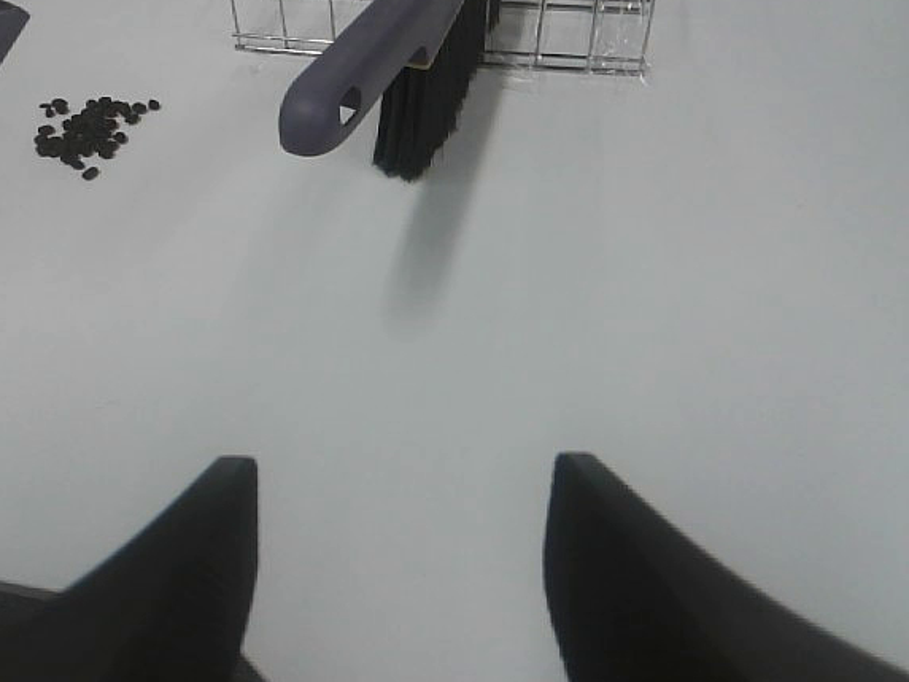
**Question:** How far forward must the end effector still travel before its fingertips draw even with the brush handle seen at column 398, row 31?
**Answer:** Estimated 28.6 centimeters.

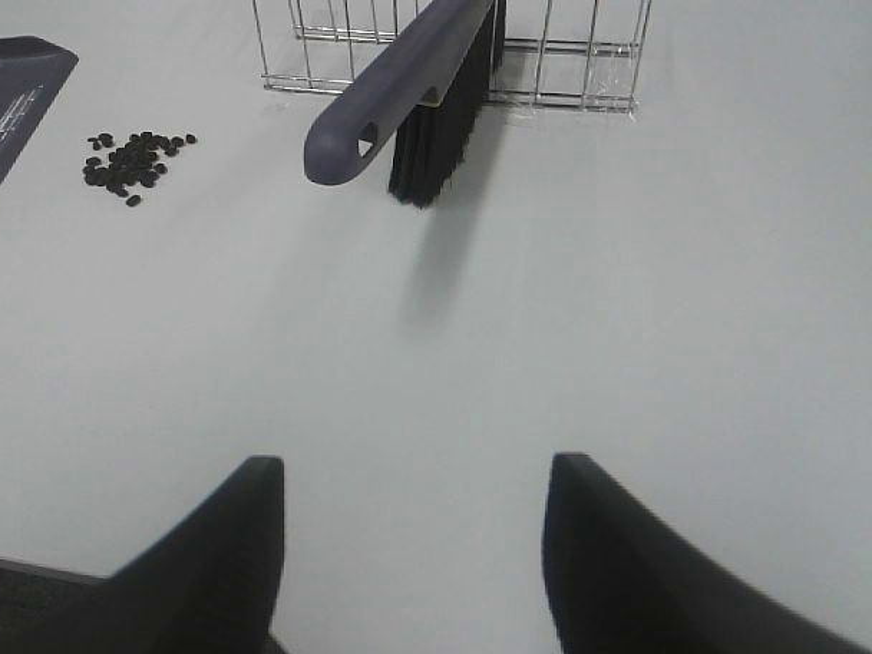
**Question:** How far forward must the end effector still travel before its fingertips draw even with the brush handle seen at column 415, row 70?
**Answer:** Estimated 28.9 centimeters.

